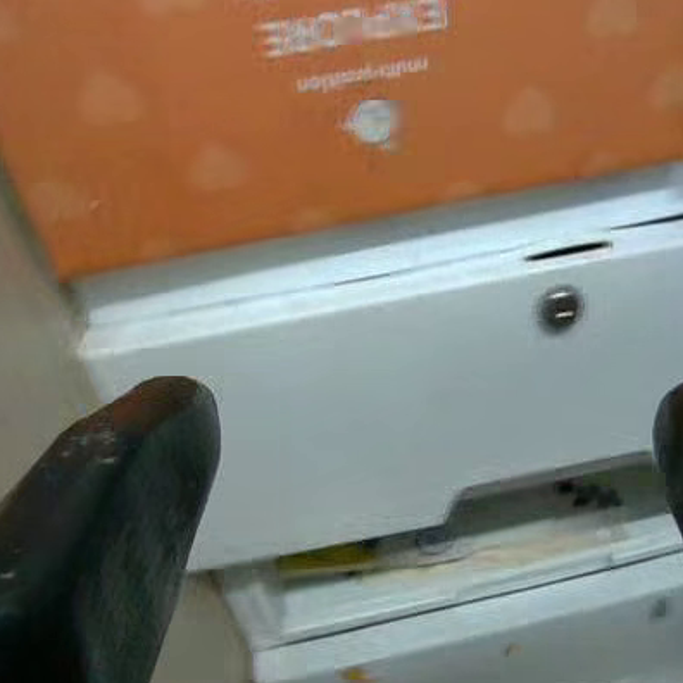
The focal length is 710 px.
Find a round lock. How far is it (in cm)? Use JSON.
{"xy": [559, 313], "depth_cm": 32.0}
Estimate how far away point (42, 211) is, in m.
0.26
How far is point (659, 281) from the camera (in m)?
0.32
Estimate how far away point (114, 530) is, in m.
0.07
